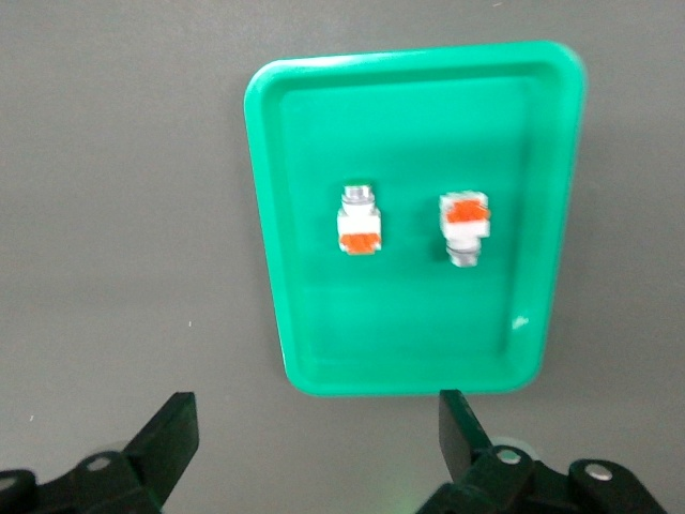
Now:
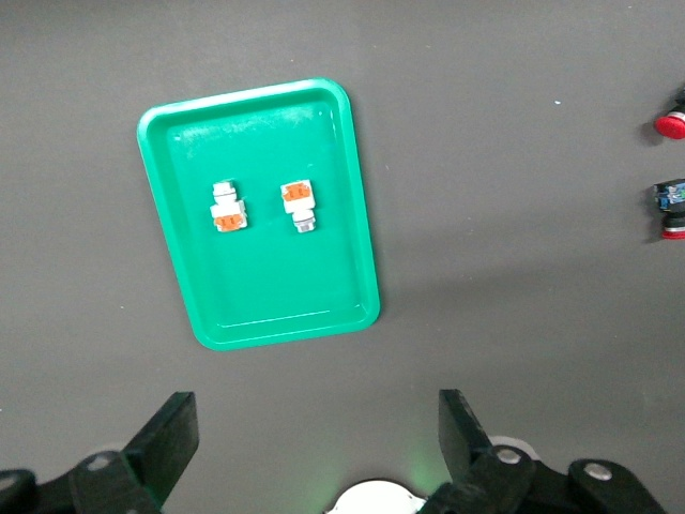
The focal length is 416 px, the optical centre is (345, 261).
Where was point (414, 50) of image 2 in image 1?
out of view
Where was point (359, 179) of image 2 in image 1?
[564, 203]
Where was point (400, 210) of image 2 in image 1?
[597, 246]
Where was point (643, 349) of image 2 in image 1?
out of view
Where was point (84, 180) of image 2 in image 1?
[155, 155]
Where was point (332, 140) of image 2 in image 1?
[528, 138]
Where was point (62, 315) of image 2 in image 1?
[114, 325]
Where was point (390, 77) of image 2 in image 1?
[646, 48]
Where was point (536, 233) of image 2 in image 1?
out of view
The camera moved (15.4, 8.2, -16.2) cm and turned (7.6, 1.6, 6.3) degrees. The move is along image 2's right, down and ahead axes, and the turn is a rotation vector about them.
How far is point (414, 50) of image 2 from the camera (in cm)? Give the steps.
In image 1: out of view, so can't triangulate
Depth by eye ≈ 50.5 cm
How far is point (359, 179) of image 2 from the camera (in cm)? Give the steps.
In image 1: (564, 203)
Lens distortion: small
With the camera's turn undone = (564, 203) rotated by (-7.6, -1.6, -6.3) degrees = (542, 237)
Disparity in x = 542 − 359 = 183 px
Pixels from centre = 542 − 345 = 197 px
Depth = (focal length × move right − pixels from centre × move ahead) / disparity = (416 × 15.4 − 197 × (-16.2)) / 183 = (6406.4 − (-3191.4)) / 183 = 9597.8 / 183 = 52.4 cm
